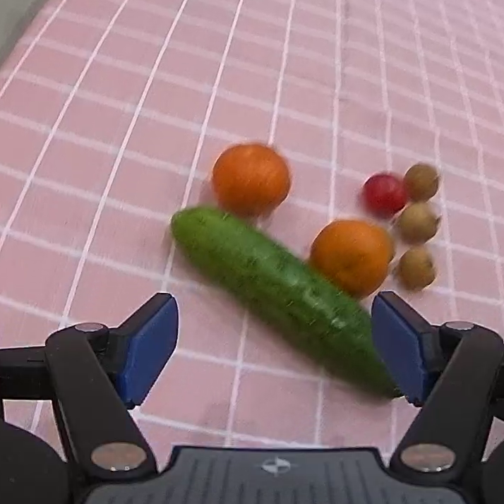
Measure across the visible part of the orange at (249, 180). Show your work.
Physical span ~ 4.6 cm
Edges: (211, 180), (290, 180)
Span in the image = 290 - 211 = 79 px
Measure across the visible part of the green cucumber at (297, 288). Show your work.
Physical span ~ 3.7 cm
Edges: (270, 325), (312, 268)
Span in the image = sqrt((312 - 270)**2 + (325 - 268)**2) = 71 px
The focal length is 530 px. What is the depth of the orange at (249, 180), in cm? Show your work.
Depth = focal length * physical span / span in the image = 530 * 4.6 / 79 = 30.9 cm
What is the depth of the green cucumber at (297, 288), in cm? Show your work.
Depth = focal length * physical span / span in the image = 530 * 3.7 / 71 = 27.6 cm
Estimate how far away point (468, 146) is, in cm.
44.1
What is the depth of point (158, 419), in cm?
23.5
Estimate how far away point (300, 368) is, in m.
0.276
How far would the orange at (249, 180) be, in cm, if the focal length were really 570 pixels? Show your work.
Depth = focal length * physical span / span in the image = 570 * 4.6 / 79 = 33.2 cm
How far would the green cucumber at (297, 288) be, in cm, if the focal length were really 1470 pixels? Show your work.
Depth = focal length * physical span / span in the image = 1470 * 3.7 / 71 = 76.6 cm
